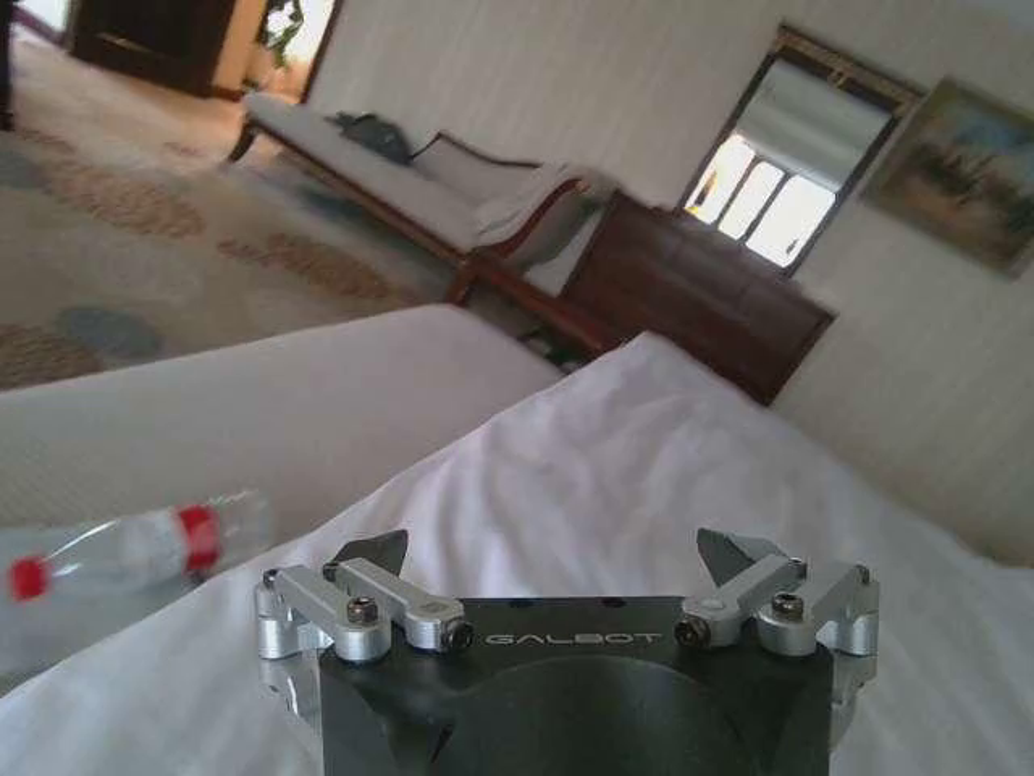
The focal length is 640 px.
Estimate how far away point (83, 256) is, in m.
1.87
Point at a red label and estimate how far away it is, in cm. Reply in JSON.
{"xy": [199, 521], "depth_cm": 57.7}
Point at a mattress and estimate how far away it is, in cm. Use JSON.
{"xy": [579, 493], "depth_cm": 73.0}
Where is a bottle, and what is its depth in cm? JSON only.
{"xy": [126, 553], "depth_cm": 53.2}
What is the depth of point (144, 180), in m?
2.60
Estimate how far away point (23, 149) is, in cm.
227.2
